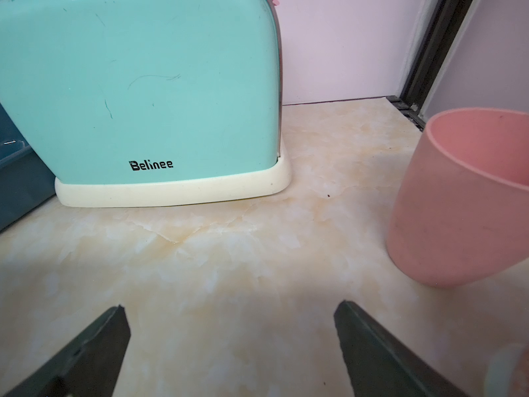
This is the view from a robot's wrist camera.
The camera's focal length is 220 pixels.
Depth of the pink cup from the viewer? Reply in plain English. It's roughly 12.3cm from the lens.
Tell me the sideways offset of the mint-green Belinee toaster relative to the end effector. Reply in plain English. Maybe 8.1cm to the left.
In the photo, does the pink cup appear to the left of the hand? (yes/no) no
